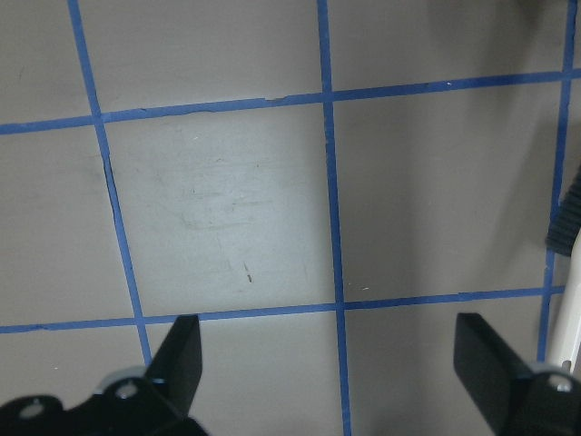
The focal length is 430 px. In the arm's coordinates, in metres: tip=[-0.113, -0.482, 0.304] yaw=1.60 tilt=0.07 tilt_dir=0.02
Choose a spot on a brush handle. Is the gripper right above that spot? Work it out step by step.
Brush handle: at (564, 345)
Where the gripper would land: (314, 175)
Offset right in the image ≈ 0.281 m
Offset up in the image ≈ -0.194 m
Image right, in the arm's axes = (cos(yaw), sin(yaw)) = (cos(1.60), sin(1.60)) = (-0.029, 1.000)
Image up, in the arm's axes = (-sin(yaw), cos(yaw)) = (-1.000, -0.029)
Move = offset right · image right + offset up · image up = 0.281 · (-0.029, 1.000) + (-0.194) · (-1.000, -0.029) = (0.186, 0.287) m
New position = tip + move = (-0.113, -0.482) + (0.186, 0.287) = (0.073, -0.195) m
Length of the move = √(0.186² + 0.287²) = 0.342 m
Lined up (within 0.02 m)? 0.342 ≥ 0.02, so no
